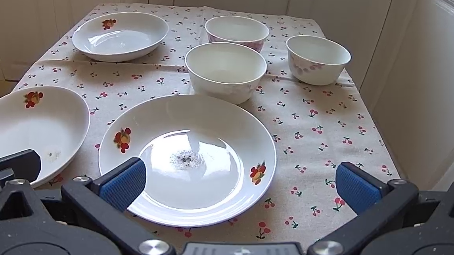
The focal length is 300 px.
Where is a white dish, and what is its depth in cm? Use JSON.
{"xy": [208, 155], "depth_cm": 31.9}
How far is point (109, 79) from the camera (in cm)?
42.7
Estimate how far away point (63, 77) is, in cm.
41.4
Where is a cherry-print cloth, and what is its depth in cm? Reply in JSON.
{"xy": [318, 127], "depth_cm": 38.8}
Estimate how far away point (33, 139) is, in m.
0.30
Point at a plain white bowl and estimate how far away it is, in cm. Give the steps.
Pixel: (226, 71)
Endpoints: (184, 60), (258, 80)
Apparent span = √((258 - 184)² + (80 - 60)²) = 77 px
Physical span ≈ 10.6 cm
Depth = focal length · physical span / apparent span = 300 · 10.6 / 77 = 41.3 cm
